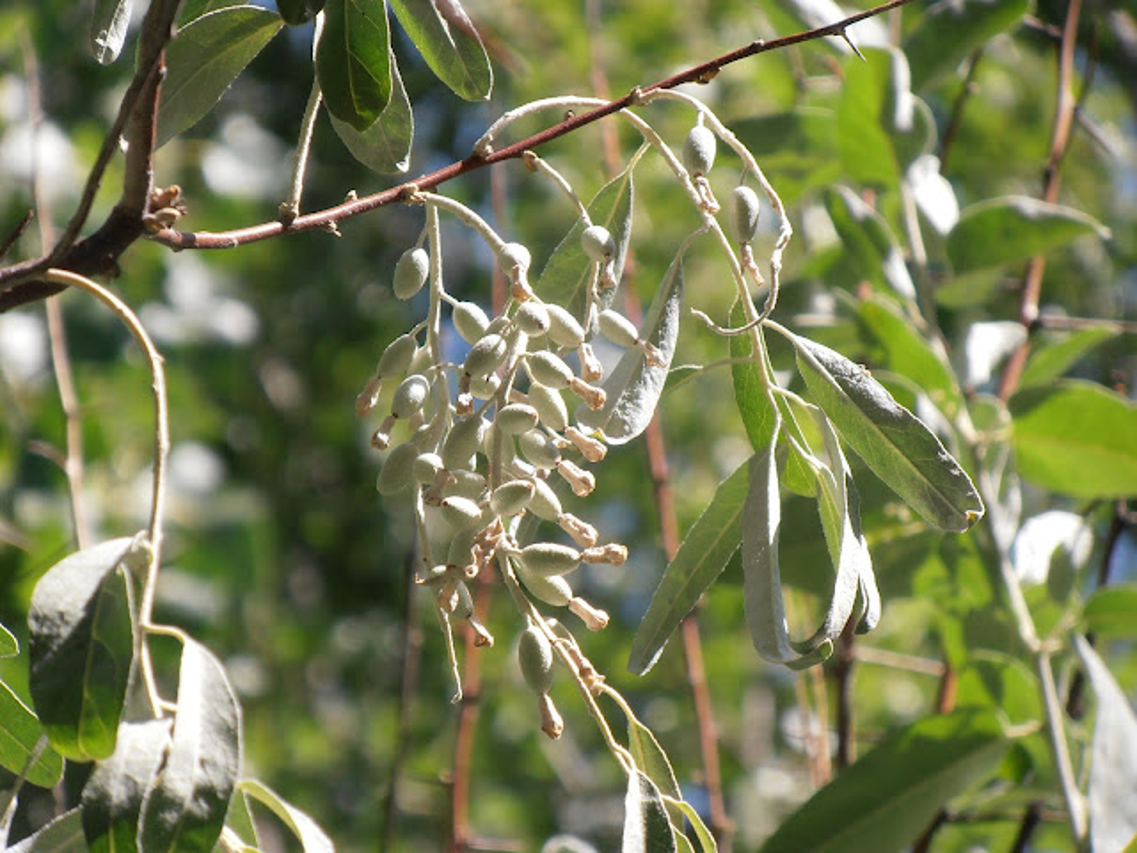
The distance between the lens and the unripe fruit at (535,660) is 29.6 centimeters.
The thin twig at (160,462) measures 0.2 centimeters across.
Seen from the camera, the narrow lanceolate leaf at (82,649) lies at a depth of 28.6 centimeters.
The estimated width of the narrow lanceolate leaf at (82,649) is 1.4 centimeters.
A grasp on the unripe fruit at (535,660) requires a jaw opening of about 0.5 centimeters.
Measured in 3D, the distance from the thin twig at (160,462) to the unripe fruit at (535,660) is 6.0 centimeters.
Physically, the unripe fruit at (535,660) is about 1.0 centimeters in length.
